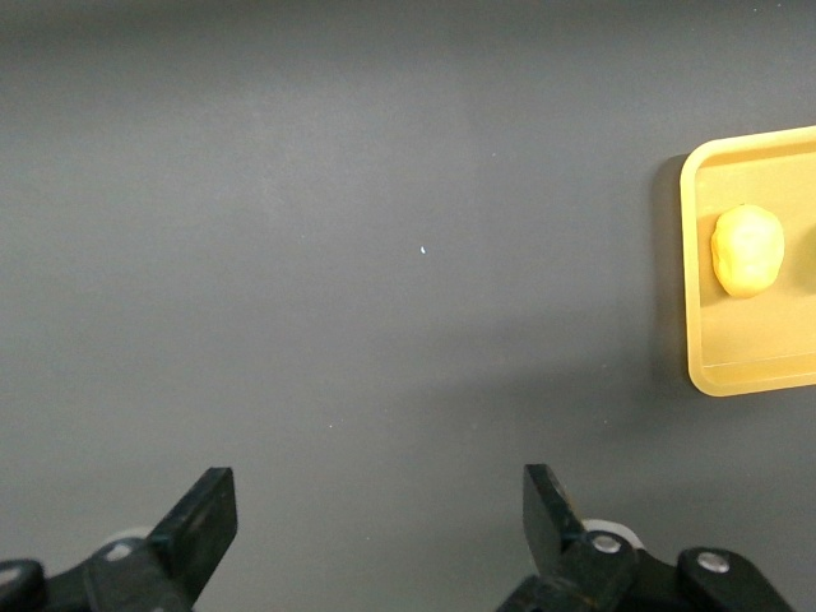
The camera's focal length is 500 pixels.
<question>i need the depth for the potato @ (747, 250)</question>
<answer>Roughly 46.9 centimetres</answer>
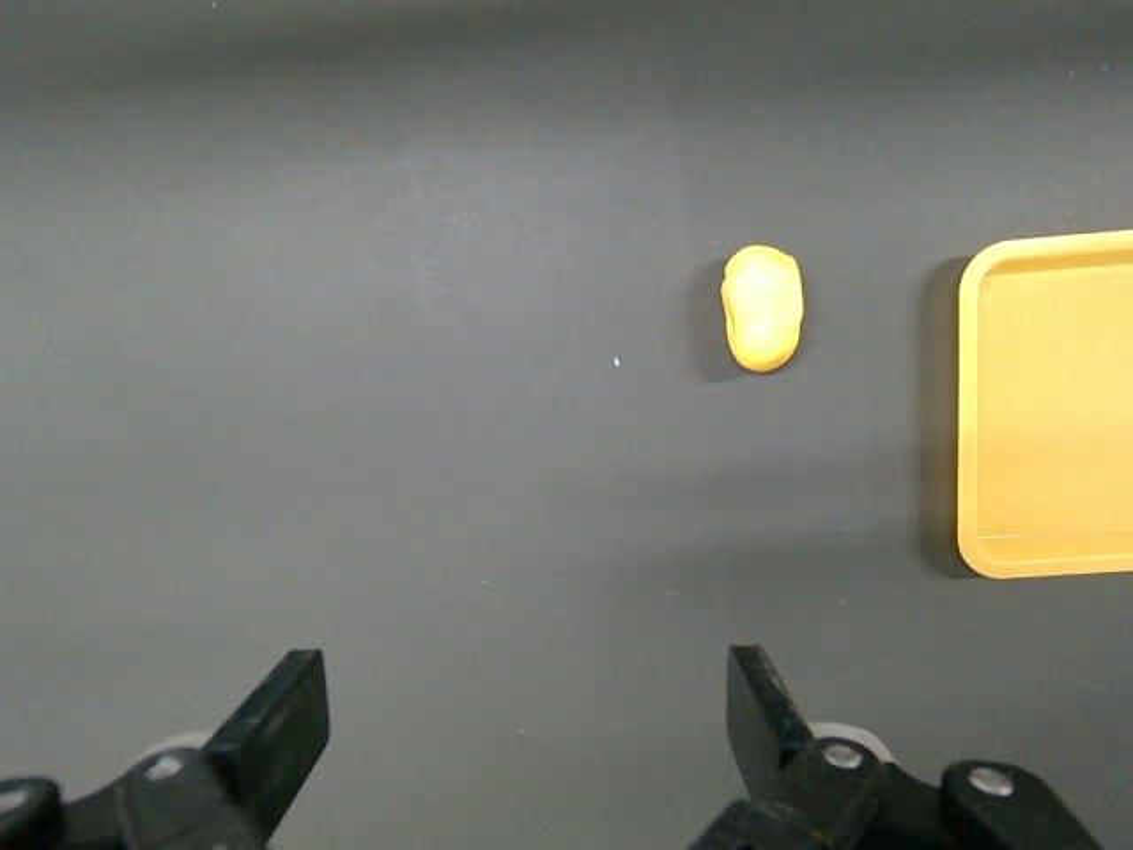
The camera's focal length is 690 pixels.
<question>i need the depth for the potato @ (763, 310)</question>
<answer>Roughly 49.7 centimetres</answer>
